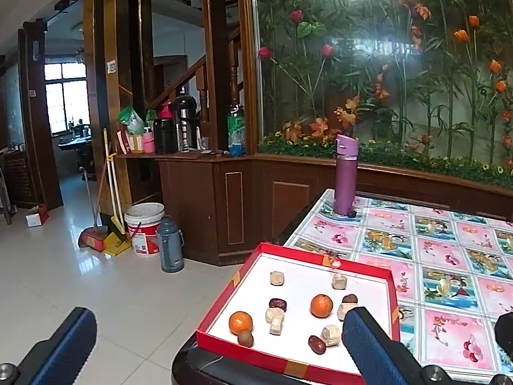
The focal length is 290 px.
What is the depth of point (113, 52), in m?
1.787
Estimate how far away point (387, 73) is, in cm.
121.3
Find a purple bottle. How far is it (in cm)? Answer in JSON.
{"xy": [346, 146], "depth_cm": 69.3}
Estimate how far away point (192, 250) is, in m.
2.003
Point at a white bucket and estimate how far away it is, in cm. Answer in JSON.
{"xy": [143, 217], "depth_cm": 200.1}
